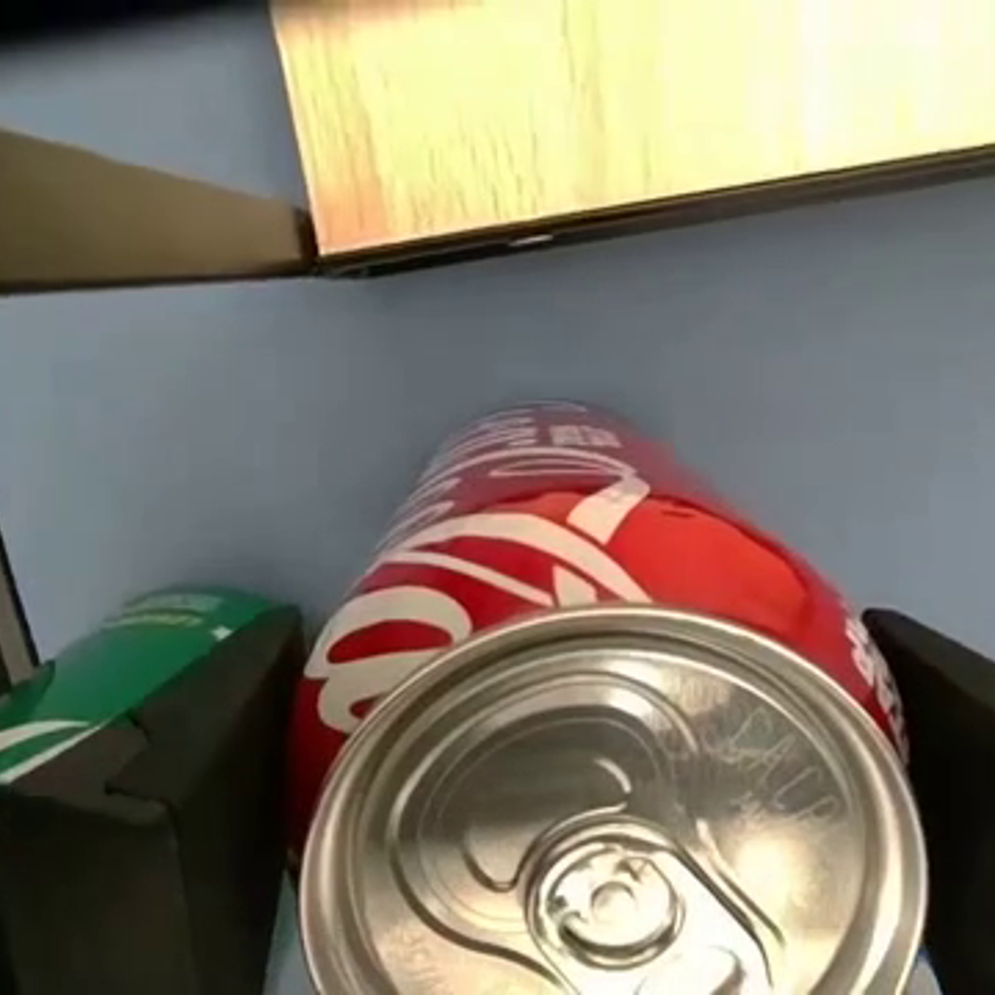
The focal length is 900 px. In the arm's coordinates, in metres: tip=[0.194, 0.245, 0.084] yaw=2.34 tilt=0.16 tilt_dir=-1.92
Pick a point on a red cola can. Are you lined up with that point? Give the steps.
Red cola can: pixel (579, 747)
Going straight down, the gripper lands at: (596, 654)
Error right in the image ≈ -0.003 m
Error up in the image ≈ 0.006 m (as if seen from straight overhead; perspective puts the point's pixel below the landing spot)
Image right, in the arm's axes = (cos(yaw), sin(yaw)) = (cos(2.34), sin(2.34)) = (-0.696, 0.718)
Image up, in the arm's axes = (-sin(yaw), cos(yaw)) = (-0.718, -0.696)
Move = error right × image right + error up × image up = -0.003 × (-0.696, 0.718) + 0.006 × (-0.718, -0.696) = (-0.002, -0.006) m
Goal = tip + move = (0.194, 0.245) + (-0.002, -0.006) = (0.192, 0.239) m
Distance to move = √((-0.002)² + (-0.006)²) = 0.006 m
Lined up (within 0.02 m)? 0.006 < 0.02, so yes
